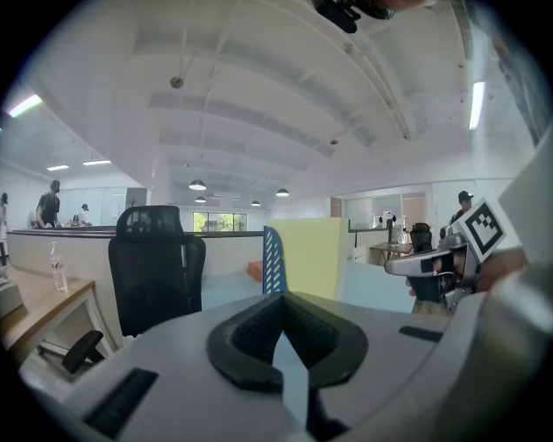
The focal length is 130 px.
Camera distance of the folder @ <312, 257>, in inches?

The folder @ <312, 257> has a depth from the camera of 10.1 inches.

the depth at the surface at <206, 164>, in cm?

The surface at <206, 164> appears at a camera distance of 422.7 centimetres.

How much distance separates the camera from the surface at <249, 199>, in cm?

The z-distance from the camera to the surface at <249, 199> is 571.5 centimetres.

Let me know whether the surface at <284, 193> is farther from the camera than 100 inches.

Yes

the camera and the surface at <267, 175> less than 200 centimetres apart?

No

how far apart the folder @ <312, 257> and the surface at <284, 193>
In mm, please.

The distance separating the folder @ <312, 257> and the surface at <284, 193> is roughly 4695 millimetres.

